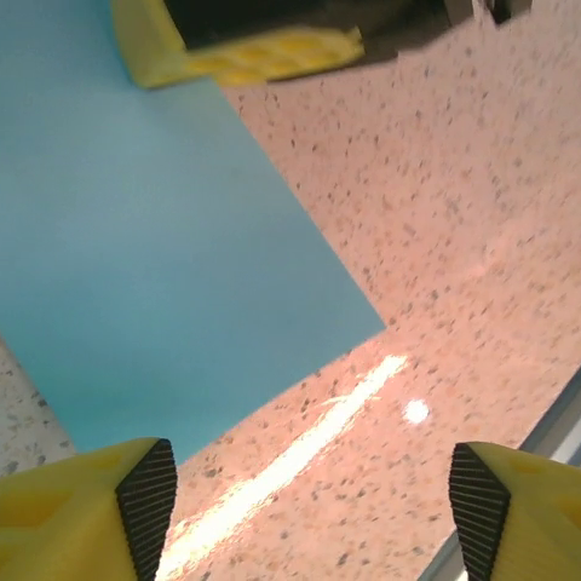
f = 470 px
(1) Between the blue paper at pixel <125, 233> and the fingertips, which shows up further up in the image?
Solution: the blue paper at pixel <125, 233>
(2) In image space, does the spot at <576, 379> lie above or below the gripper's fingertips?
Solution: above
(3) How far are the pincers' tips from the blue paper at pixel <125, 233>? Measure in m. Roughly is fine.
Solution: 0.10 meters
